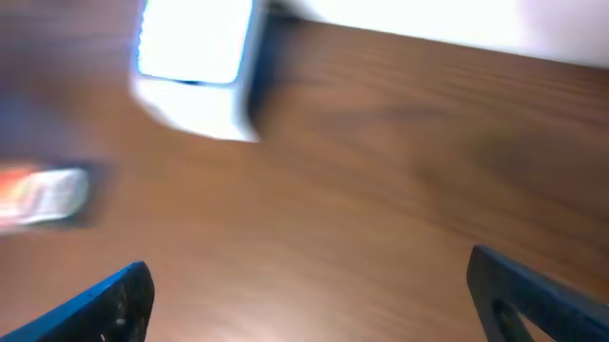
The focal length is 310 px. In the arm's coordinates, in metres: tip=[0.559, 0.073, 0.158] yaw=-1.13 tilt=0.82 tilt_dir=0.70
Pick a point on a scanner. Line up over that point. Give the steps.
Scanner: pixel (194, 66)
Going straight down, the gripper lands at: (358, 283)
Error right in the picture ~ -0.121 m
Error up in the picture ~ 0.174 m
Picture right, in the arm's axes = (cos(yaw), sin(yaw)) = (cos(-1.13), sin(-1.13)) = (0.427, -0.904)
Picture up, in the arm's axes = (-sin(yaw), cos(yaw)) = (0.904, 0.427)
Move = error right * picture right + error up * picture up = -0.121 * (0.427, -0.904) + 0.174 * (0.904, 0.427) = (0.106, 0.184) m
Goal = tip + move = (0.559, 0.073) + (0.106, 0.184) = (0.665, 0.257) m
Length of the move = sqrt(0.106**2 + 0.184**2) = 0.212 m
Already lined up (within 0.02 m)? 0.212 >= 0.02, so no
